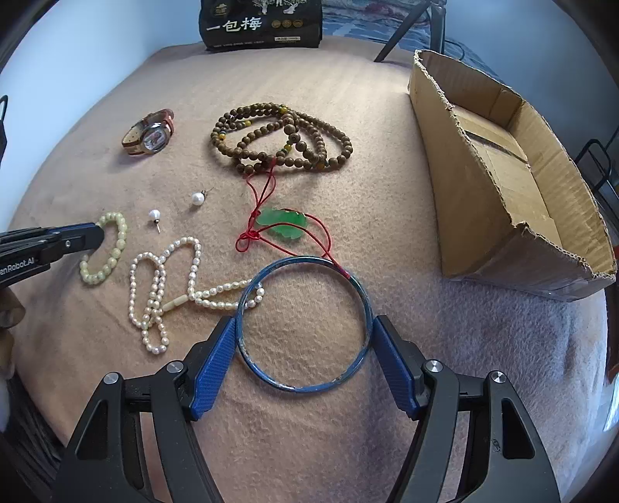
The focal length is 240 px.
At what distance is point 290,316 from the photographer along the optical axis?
0.12m

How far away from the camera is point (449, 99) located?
0.21 m

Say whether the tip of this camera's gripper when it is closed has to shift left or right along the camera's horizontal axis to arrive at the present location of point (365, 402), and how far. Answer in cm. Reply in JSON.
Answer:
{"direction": "right", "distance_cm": 2.9}

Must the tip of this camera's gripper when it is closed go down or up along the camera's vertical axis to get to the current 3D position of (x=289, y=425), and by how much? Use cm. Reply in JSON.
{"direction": "down", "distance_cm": 4.6}

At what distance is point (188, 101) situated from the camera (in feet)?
0.73

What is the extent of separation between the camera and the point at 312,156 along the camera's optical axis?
152 mm

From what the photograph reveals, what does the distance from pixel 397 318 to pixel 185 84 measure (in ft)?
1.29

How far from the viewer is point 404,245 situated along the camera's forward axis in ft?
0.44

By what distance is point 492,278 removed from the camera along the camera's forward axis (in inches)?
4.08

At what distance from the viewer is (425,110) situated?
15.1cm

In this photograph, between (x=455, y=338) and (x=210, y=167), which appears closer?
(x=455, y=338)

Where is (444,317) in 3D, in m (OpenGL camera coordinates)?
(0.079, -0.034, -0.116)

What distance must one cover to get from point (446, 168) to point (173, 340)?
0.19m

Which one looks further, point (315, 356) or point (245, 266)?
point (245, 266)

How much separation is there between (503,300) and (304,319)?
13.5cm

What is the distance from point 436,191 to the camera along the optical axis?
142mm

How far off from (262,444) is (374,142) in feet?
0.72

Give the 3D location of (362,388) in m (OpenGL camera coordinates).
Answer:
(0.029, -0.065, -0.102)

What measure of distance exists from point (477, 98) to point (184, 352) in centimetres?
39.1

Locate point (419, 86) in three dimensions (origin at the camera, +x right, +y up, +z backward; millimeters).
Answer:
(102, 152, -153)

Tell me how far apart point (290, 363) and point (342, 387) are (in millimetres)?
28

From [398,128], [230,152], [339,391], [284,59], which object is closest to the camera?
[339,391]

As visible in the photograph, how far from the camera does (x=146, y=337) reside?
11.1 centimetres

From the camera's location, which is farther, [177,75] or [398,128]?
[177,75]

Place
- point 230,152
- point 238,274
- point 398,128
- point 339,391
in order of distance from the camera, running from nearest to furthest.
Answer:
point 339,391 < point 238,274 < point 230,152 < point 398,128

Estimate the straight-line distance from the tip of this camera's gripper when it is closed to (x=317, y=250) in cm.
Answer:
4.1

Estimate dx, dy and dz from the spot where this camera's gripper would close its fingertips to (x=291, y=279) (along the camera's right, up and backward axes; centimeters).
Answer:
(-0.8, 2.4, 0.2)
